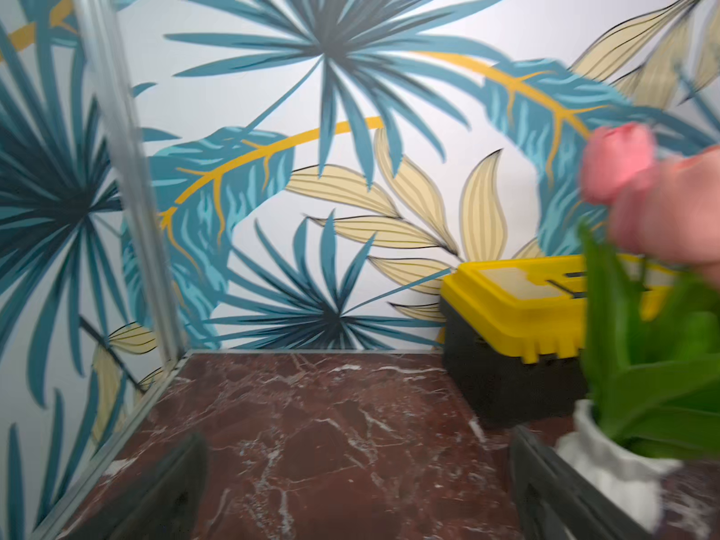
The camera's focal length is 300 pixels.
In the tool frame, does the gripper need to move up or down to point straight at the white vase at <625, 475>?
down
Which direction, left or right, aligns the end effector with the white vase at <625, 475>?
right
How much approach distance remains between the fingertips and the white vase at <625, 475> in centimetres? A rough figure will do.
approx. 5 cm
